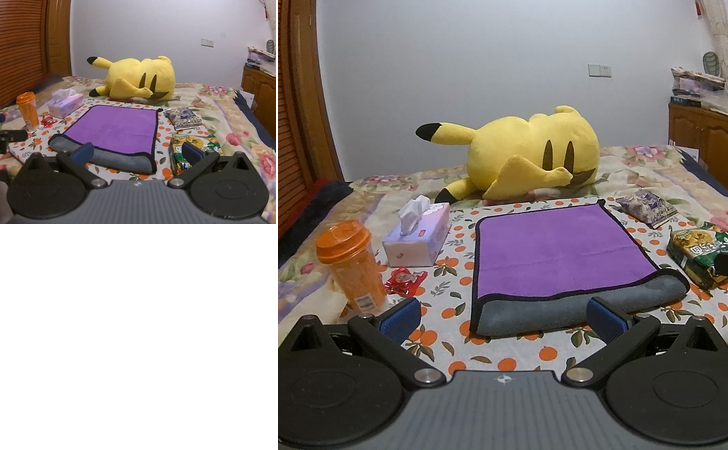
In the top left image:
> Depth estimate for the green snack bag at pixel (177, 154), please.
Around 289mm.
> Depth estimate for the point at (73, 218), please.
Around 31mm.
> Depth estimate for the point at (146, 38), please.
Around 1529mm.
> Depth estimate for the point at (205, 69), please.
Around 1522mm.
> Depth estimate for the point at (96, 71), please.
Around 1871mm.
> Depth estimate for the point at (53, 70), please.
Around 1547mm.
